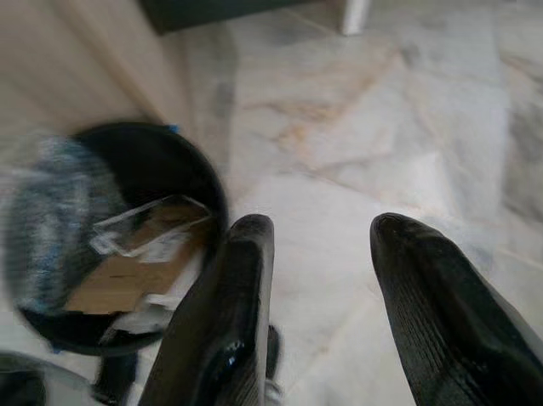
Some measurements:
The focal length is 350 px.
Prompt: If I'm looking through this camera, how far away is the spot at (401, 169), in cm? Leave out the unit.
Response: 71.3

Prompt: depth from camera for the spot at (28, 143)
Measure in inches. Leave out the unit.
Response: 17.3

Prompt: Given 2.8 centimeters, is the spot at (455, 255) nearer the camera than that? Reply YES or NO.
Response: NO.

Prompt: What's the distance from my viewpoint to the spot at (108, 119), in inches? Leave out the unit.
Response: 19.6

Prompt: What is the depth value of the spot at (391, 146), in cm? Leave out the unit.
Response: 73.4

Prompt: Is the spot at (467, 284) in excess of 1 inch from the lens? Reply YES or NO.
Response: YES.

